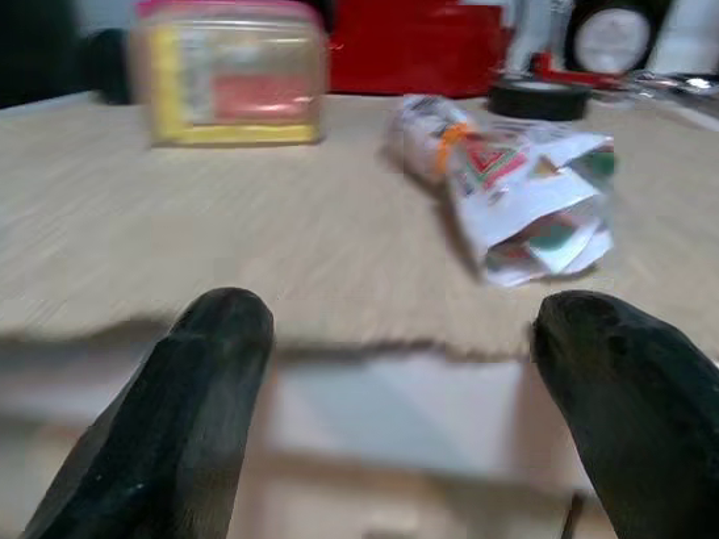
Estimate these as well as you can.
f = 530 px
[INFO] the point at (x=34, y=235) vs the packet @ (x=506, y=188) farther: The point at (x=34, y=235).
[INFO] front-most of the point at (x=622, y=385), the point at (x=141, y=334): The point at (x=622, y=385).
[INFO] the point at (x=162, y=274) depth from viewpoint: 0.133 m.
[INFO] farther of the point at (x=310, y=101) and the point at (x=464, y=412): The point at (x=310, y=101).
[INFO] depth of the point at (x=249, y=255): 0.144 m.
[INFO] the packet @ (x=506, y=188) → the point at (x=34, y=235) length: 0.138 m.
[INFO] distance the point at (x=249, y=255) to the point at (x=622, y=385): 0.099 m.
